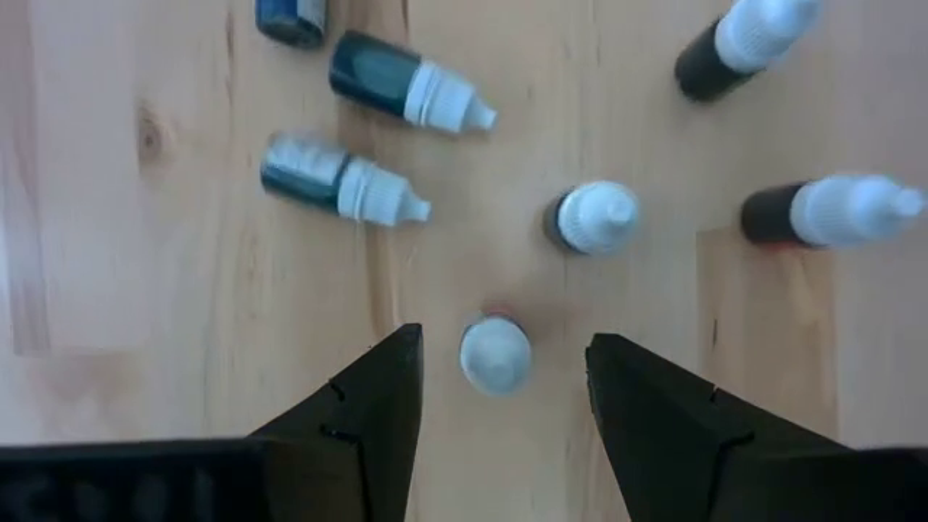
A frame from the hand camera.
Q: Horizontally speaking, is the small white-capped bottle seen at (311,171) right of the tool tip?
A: no
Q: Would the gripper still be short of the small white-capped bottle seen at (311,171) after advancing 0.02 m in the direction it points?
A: yes
